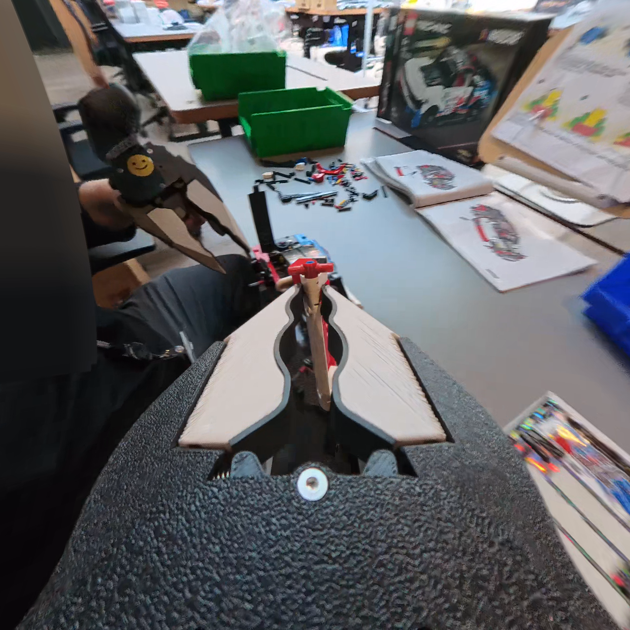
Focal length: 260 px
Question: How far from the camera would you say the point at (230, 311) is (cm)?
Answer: It's 61.5 centimeters away.

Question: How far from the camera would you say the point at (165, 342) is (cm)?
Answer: It's 44.2 centimeters away.

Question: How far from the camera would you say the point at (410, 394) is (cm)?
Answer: It's 7.5 centimeters away.

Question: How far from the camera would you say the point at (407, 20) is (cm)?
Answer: It's 71.9 centimeters away.

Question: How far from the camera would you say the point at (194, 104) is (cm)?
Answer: It's 78.6 centimeters away.

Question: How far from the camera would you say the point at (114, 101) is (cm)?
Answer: It's 22.2 centimeters away.

